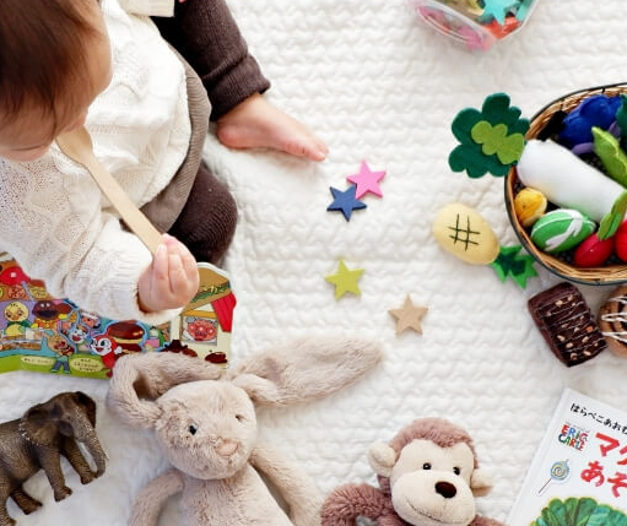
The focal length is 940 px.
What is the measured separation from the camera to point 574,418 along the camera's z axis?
40.1 inches

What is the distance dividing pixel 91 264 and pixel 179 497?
0.30 meters

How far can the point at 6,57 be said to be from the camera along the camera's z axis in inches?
23.2

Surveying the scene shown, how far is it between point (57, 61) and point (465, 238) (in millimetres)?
530

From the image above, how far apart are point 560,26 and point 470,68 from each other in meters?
0.11

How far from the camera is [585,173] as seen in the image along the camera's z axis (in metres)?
0.98

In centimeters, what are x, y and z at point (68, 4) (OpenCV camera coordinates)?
(-16, -17, 61)

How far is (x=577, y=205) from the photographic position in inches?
38.9

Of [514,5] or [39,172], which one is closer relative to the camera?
[39,172]

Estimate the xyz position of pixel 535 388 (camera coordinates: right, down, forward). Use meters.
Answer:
(0.24, 0.14, 1.03)

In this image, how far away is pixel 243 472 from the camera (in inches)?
37.1

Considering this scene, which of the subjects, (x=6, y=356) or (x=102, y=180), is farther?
(x=6, y=356)

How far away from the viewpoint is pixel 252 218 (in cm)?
102

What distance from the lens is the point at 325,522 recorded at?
38.2 inches

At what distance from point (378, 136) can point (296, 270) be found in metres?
0.18

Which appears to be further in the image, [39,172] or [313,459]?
[313,459]

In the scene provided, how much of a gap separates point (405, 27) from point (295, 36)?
4.8 inches

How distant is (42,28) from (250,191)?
0.44 meters

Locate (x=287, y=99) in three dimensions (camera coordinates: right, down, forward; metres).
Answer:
(-0.03, -0.18, 1.06)

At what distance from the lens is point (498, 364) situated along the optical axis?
1027 mm

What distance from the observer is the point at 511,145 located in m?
0.93
